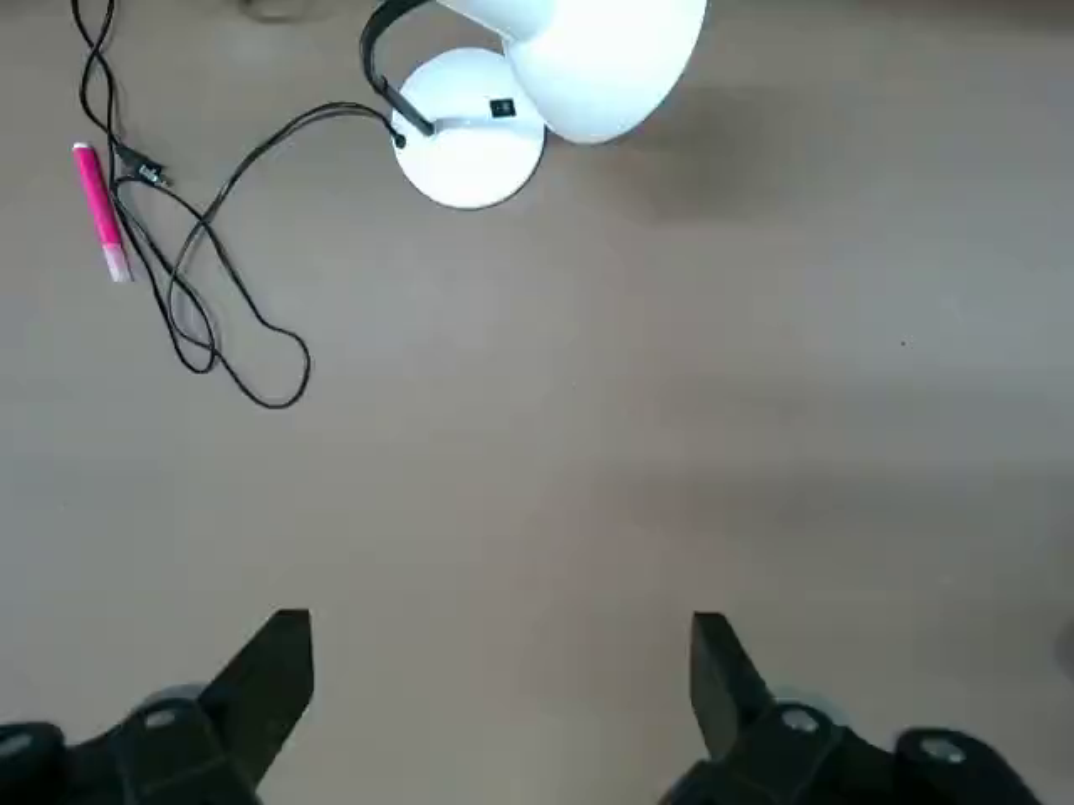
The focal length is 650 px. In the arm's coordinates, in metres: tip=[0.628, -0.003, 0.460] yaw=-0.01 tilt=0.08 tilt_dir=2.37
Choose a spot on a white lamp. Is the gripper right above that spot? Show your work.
White lamp: pixel (588, 67)
Going straight down, the gripper lands at: (567, 430)
Error right in the image ≈ 0.019 m
Error up in the image ≈ 0.202 m
Image right, in the arm's axes = (cos(yaw), sin(yaw)) = (cos(-0.01), sin(-0.01)) = (1.000, -0.010)
Image up, in the arm's axes = (-sin(yaw), cos(yaw)) = (0.010, 1.000)
Move = error right * image right + error up * image up = 0.019 * (1.000, -0.010) + 0.202 * (0.010, 1.000) = (0.021, 0.202) m
New position = tip + move = (0.628, -0.003) + (0.021, 0.202) = (0.649, 0.199) m
Length of the move = sqrt(0.021^2 + 0.202^2) = 0.203 m
Lined up (within 0.02 m)? 0.203 >= 0.02, so no
